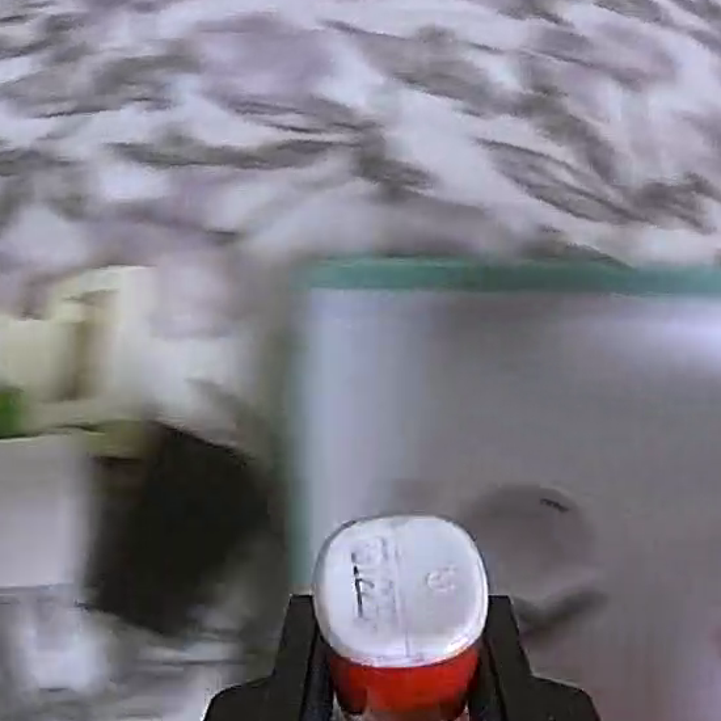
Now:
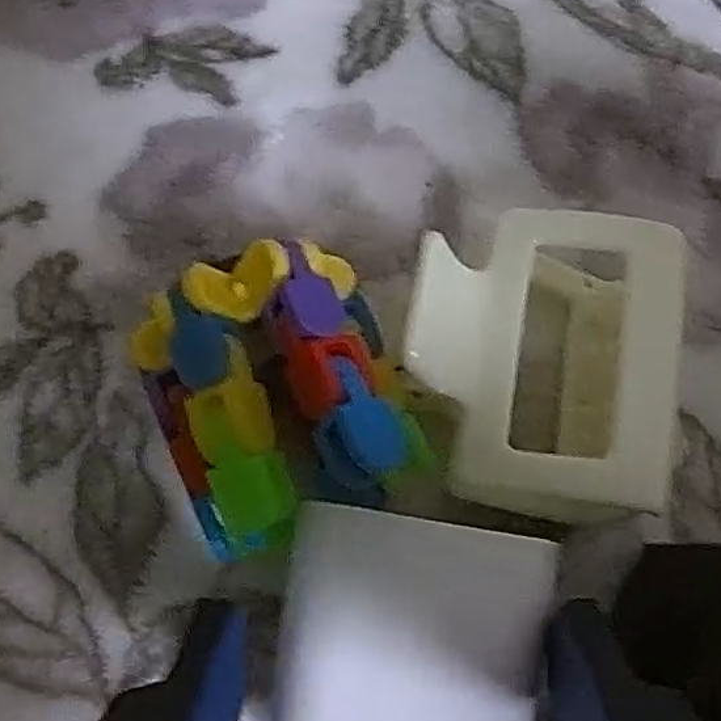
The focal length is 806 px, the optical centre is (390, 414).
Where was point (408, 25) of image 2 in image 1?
[21, 195]
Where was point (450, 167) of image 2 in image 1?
[48, 271]
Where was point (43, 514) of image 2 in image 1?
out of view
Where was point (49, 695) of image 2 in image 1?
out of view
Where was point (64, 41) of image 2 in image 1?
out of view
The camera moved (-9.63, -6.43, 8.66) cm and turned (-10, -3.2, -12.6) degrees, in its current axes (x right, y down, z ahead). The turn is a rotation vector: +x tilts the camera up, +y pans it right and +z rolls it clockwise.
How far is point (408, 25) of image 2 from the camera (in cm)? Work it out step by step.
In image 1: (21, 195)
Lens distortion: too large to triangulate
Estimated depth ≈ 16.3 cm
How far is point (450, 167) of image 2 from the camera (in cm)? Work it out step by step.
In image 1: (48, 271)
Lens distortion: too large to triangulate
Estimated depth ≈ 15.9 cm
